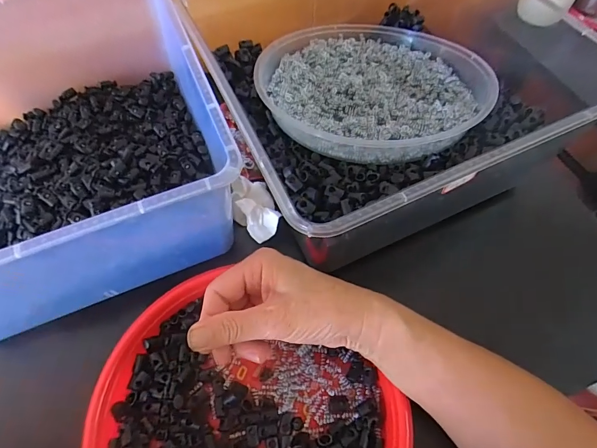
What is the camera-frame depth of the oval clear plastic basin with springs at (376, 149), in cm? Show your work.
Edges: (256, 91), (498, 91)
True size parallel to the image plane ≈ 24.8 cm
Apparent size = 498 - 256 = 242 px
Focal length ≈ 380 px
Depth = focal length · true size / apparent size = 380 · 24.8 / 242 = 38.9 cm
